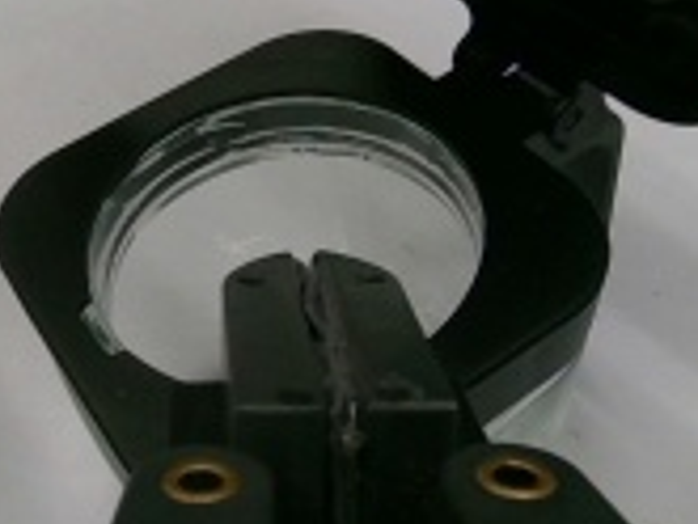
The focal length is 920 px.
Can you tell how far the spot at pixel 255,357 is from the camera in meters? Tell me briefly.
That's 0.084 m.
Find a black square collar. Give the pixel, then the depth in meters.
61,213, 0.143 m
